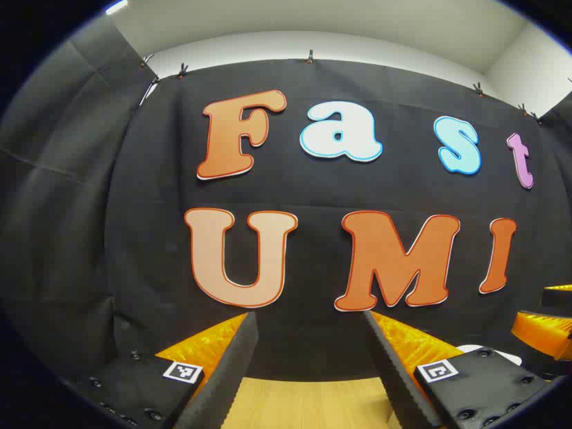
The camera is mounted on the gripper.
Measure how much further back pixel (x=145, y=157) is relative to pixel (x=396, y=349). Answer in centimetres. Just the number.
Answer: 50.8
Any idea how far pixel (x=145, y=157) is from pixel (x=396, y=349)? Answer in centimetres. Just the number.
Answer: 77.2
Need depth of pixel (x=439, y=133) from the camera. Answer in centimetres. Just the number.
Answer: 51.8
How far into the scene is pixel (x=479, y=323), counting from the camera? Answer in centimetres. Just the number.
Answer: 39.7
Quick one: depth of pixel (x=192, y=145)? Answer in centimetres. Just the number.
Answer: 61.1
